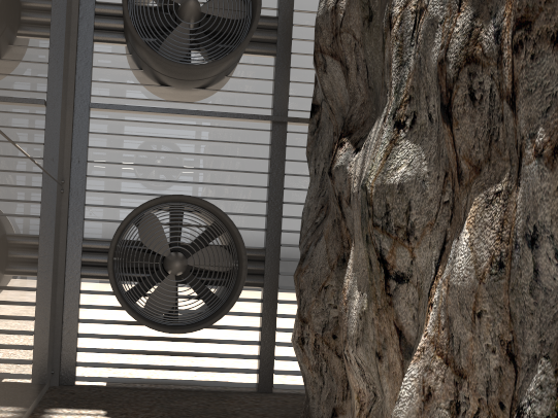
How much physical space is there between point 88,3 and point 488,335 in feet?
27.6

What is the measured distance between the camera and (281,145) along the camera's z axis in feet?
39.5

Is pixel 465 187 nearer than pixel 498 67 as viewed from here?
No

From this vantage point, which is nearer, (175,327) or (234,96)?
(175,327)

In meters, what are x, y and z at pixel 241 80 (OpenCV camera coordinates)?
(-0.49, -1.68, 12.15)

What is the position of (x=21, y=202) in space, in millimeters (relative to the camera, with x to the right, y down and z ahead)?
(-2160, -56, 7597)

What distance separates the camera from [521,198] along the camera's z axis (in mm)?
4532

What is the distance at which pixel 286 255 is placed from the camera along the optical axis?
477 inches

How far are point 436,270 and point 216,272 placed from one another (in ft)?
20.8

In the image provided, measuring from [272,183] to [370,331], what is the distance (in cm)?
522

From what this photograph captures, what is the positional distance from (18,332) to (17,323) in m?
0.13

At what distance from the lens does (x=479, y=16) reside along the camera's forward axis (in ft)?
17.8

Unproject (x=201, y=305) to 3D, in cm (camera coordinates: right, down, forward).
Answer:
(-102, 127, 1192)

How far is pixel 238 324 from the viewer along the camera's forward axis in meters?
12.0

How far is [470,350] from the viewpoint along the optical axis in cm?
507

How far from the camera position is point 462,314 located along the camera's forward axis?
5127mm

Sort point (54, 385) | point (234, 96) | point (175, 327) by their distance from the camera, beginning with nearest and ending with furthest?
point (175, 327), point (54, 385), point (234, 96)

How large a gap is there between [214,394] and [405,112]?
6.02m

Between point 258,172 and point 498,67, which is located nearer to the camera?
point 498,67

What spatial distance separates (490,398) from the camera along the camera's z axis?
490 centimetres

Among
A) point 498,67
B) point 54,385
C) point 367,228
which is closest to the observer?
point 498,67

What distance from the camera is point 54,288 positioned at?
36.0 feet

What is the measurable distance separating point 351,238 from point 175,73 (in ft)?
11.6
